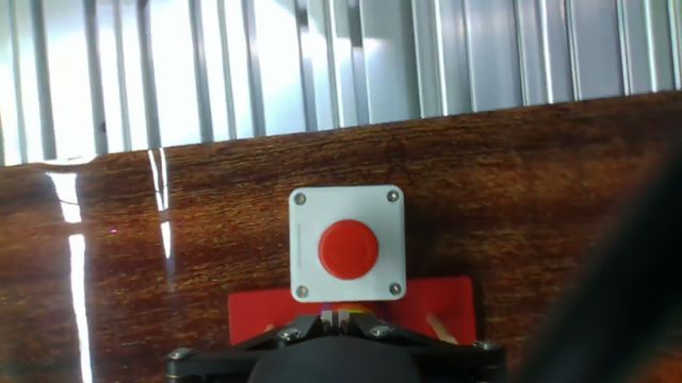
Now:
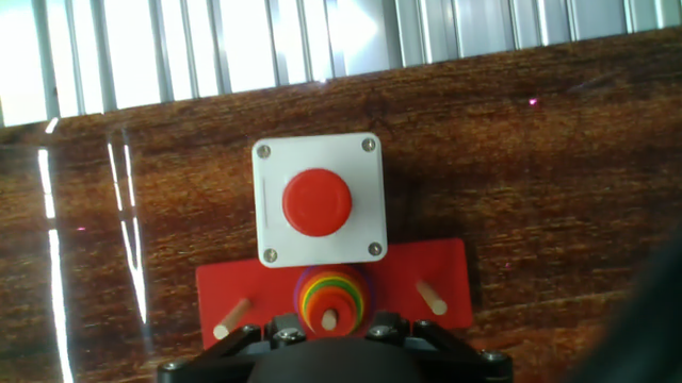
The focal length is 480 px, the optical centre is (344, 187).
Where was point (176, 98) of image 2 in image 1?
[215, 138]
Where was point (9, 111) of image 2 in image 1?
[60, 143]
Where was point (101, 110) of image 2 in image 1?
[146, 146]
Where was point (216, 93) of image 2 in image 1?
[251, 134]
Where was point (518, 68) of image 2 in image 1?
[525, 123]
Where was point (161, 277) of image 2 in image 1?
[195, 301]
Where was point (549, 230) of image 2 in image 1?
[548, 270]
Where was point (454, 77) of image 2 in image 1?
[467, 129]
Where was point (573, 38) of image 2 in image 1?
[576, 97]
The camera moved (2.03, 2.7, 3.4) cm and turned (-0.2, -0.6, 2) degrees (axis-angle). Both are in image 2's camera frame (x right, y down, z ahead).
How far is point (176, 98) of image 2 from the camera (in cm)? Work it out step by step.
Same point in image 1: (215, 138)
Lens distortion: small
Corrected for the turn = (215, 138) rotated by (0.2, 0.6, -2) degrees = (219, 141)
Shift in x = 219 − 176 = 43 px
Pixels from centre = 219 − 344 = -125 px
Depth = (focal length × move right − pixels from centre × move ahead) ÷ shift = (480 × 2.03 − (-125) × 3.4) ÷ 43 = (974.4 − (-425)) ÷ 43 = 1399.4 ÷ 43 = 32.5 cm
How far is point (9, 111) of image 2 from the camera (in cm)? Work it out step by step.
Same point in image 1: (60, 143)
Lens distortion: small
Corrected for the turn = (60, 143) rotated by (0.2, 0.6, -2) degrees = (65, 151)
Shift in x = 65 − 9 = 56 px
Pixels from centre = 65 − 344 = -279 px
Depth = (focal length × move right − pixels from centre × move ahead) ÷ shift = (480 × 2.03 − (-279) × 3.4) ÷ 56 = (974.4 − (-948.6)) ÷ 56 = 1923 ÷ 56 = 34.3 cm
